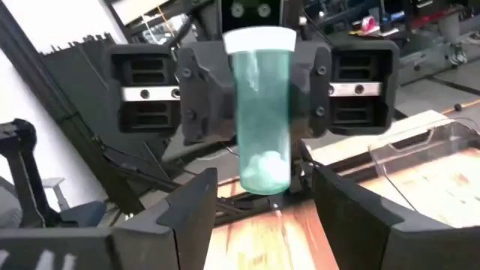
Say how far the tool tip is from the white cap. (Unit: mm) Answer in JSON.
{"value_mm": 62}
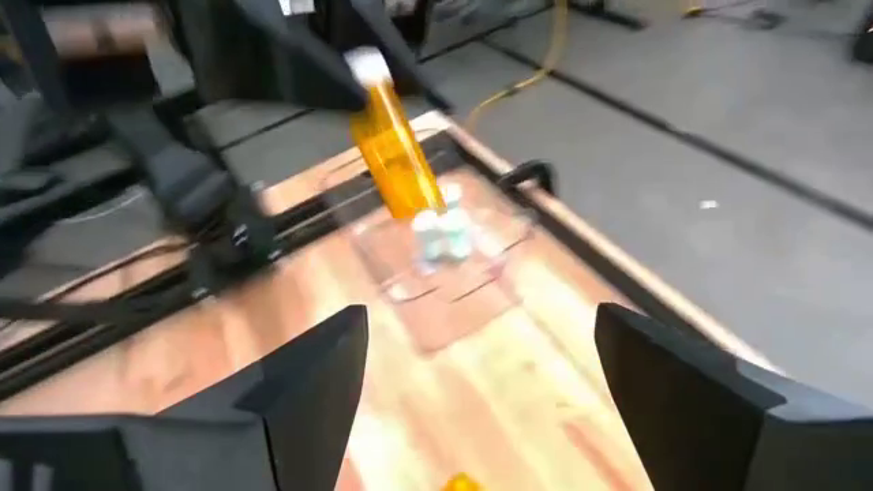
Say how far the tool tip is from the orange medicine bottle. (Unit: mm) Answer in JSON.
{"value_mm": 110}
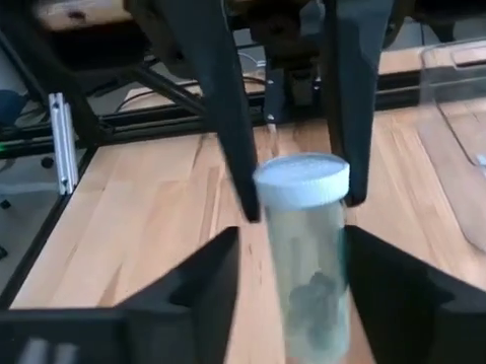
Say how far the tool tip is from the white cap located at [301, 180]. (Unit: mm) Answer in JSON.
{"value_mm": 27}
